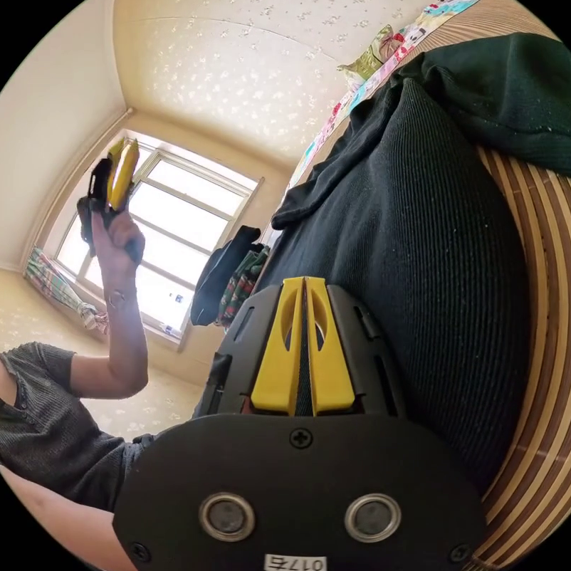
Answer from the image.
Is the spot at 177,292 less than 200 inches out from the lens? yes
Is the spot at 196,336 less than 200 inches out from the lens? yes
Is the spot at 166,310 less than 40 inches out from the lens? no
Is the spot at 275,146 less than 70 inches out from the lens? no
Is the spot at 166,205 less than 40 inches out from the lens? no
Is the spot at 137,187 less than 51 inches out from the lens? no
